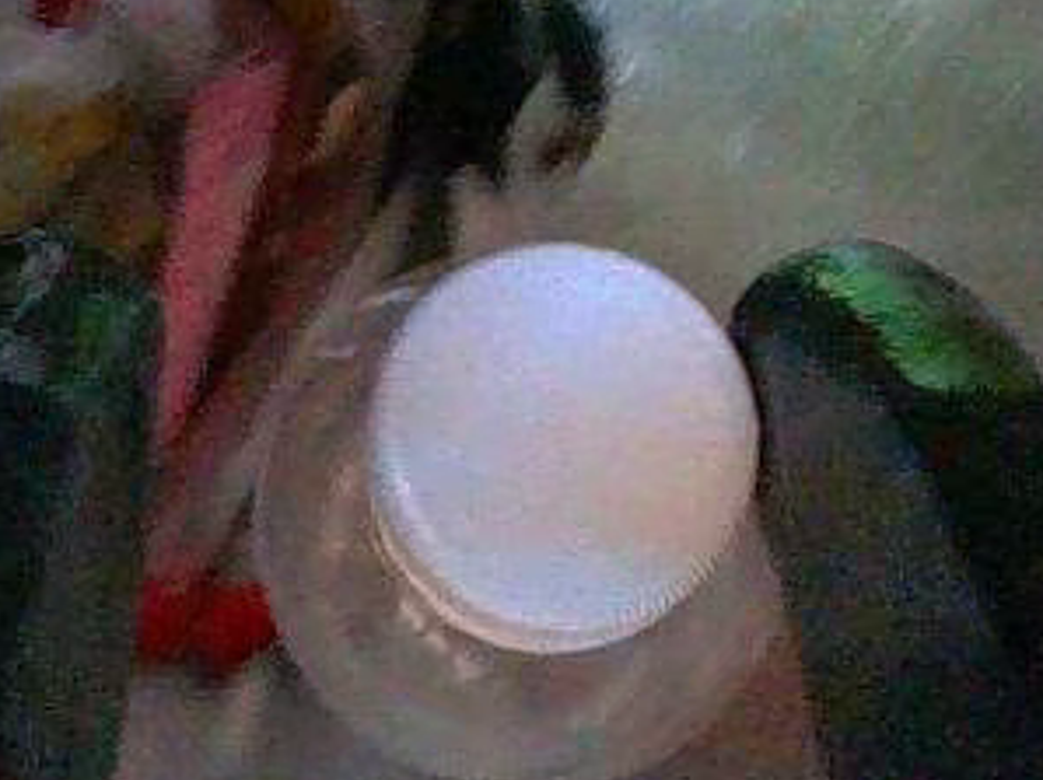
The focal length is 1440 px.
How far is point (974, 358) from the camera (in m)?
0.083
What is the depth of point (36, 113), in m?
0.353
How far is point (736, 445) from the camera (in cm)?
9.8
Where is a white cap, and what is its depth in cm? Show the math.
Position in the image: (568, 417)
Endpoints: (565, 246), (565, 652)
Size in pixels = 652 − 246 = 406 px
Physical size ≈ 2.9 cm
Depth = focal length × physical size / size in pixels = 1440 × 2.9 / 406 = 10.3 cm
